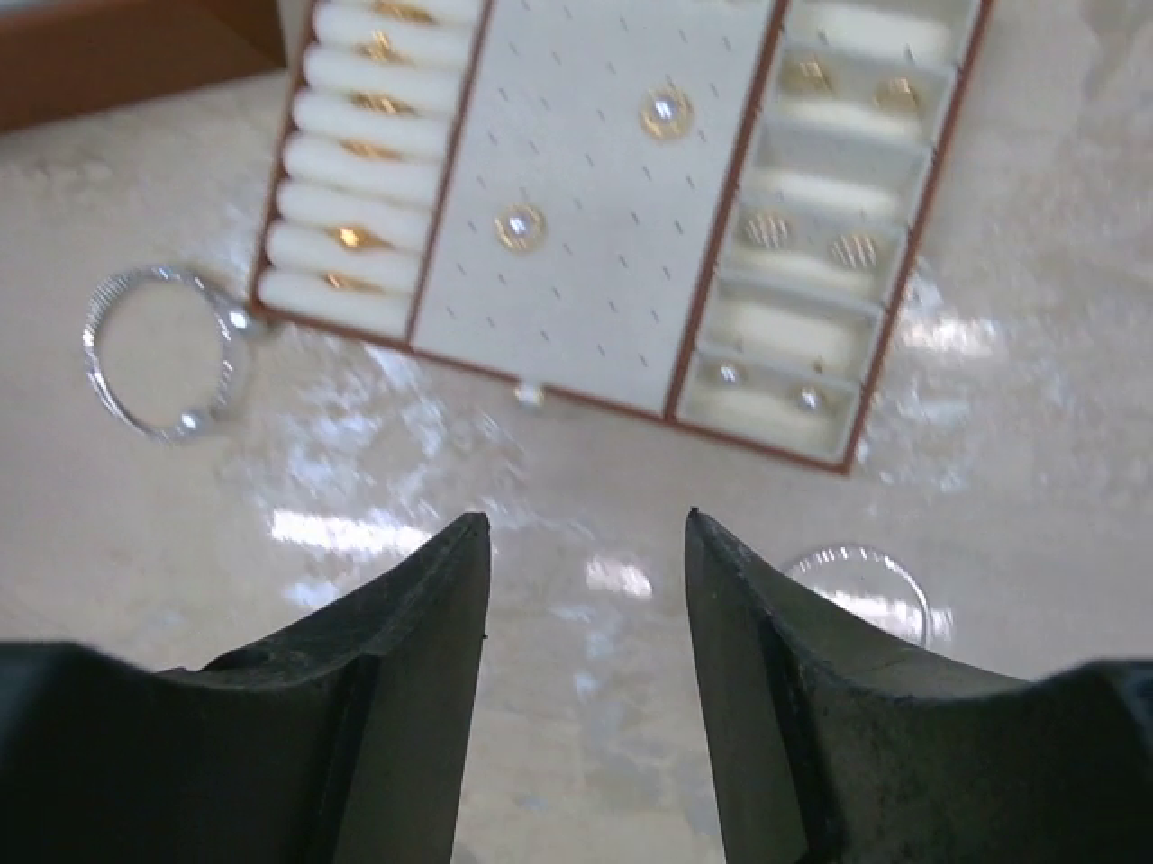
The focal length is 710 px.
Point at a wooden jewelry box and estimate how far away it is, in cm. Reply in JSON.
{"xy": [645, 207], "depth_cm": 22.6}
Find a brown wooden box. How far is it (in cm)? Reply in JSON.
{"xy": [74, 54], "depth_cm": 23.1}
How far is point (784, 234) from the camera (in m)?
0.23
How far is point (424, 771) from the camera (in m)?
0.09
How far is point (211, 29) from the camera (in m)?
0.23
